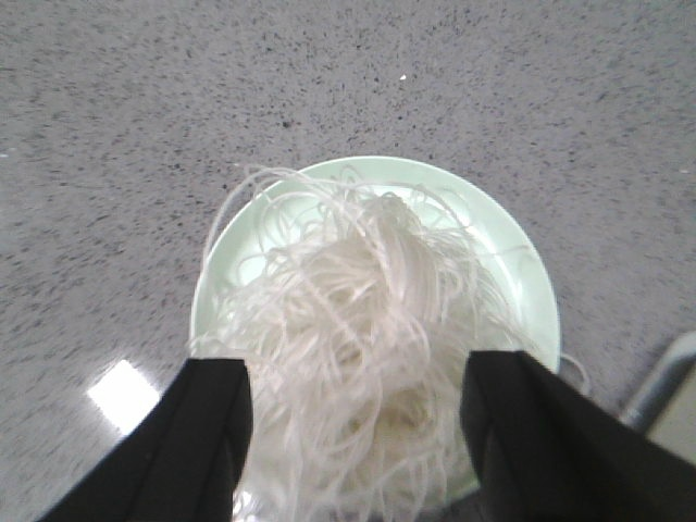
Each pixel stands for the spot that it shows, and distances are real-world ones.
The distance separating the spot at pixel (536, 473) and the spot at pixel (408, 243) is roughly 16 cm.
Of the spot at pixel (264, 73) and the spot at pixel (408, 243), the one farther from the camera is the spot at pixel (264, 73).
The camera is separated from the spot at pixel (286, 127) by 33 cm.
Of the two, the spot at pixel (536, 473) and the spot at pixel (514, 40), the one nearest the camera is the spot at pixel (536, 473).
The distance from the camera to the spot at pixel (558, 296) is 29 cm.
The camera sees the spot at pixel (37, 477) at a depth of 26 cm.
